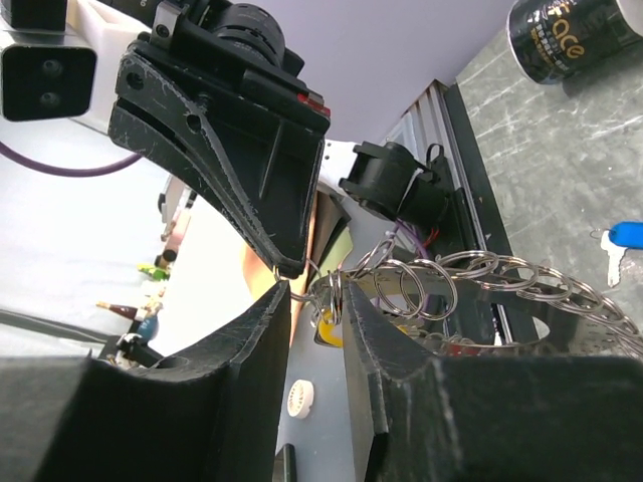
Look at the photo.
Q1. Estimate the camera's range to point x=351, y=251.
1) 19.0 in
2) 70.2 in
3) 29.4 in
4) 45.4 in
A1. 3

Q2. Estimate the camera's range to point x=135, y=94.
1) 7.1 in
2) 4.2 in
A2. 1

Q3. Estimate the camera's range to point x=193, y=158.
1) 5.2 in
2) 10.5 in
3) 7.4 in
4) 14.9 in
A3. 3

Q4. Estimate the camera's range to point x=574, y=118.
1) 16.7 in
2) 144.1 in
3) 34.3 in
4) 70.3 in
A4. 1

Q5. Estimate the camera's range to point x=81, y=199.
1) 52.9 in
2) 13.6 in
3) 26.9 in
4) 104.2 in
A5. 4

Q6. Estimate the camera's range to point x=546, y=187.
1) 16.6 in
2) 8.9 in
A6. 1

